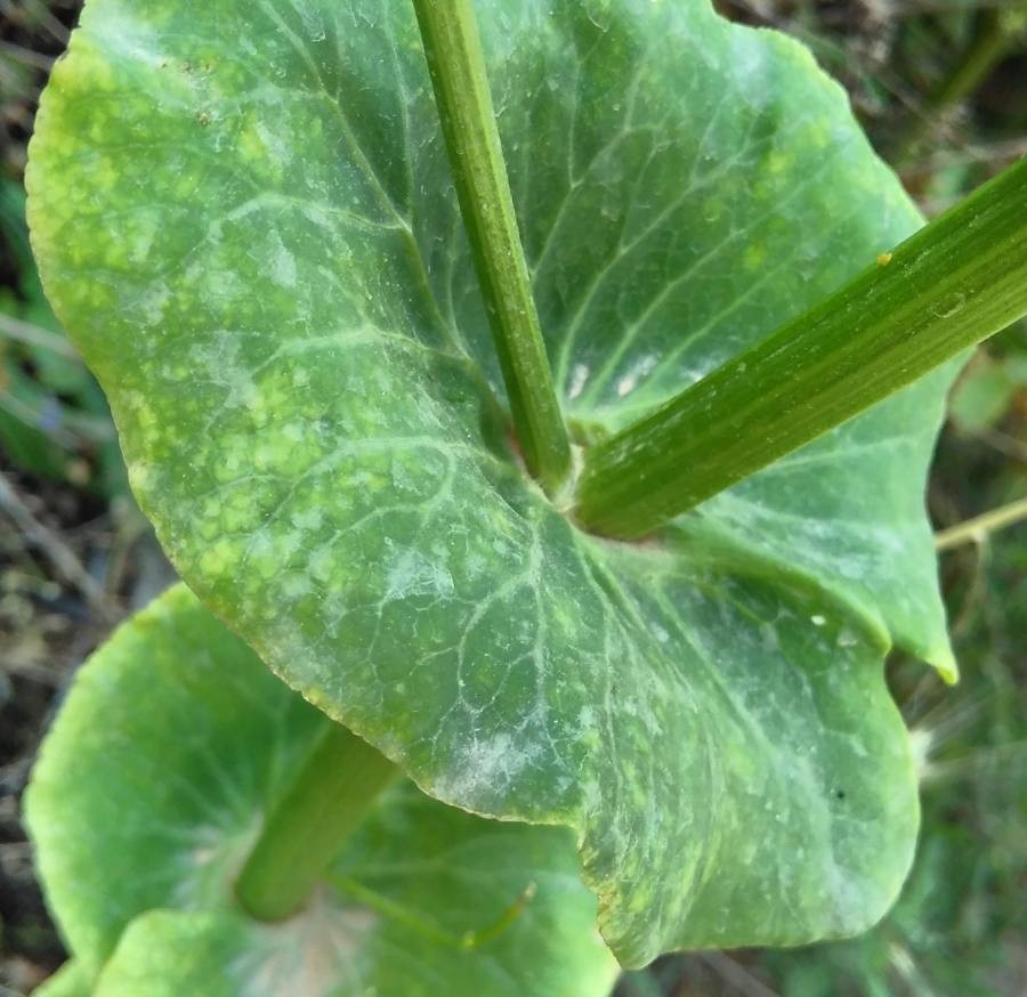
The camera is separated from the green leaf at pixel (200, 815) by 20 centimeters.
